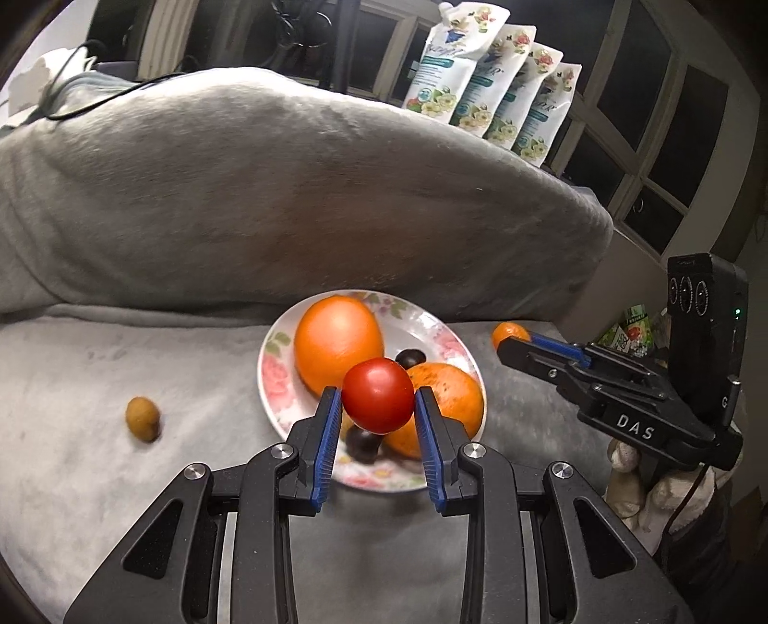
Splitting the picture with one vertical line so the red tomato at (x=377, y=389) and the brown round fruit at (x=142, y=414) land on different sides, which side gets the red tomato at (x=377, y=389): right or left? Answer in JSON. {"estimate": "right"}
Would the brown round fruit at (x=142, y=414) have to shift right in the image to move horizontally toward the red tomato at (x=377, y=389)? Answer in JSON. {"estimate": "yes"}
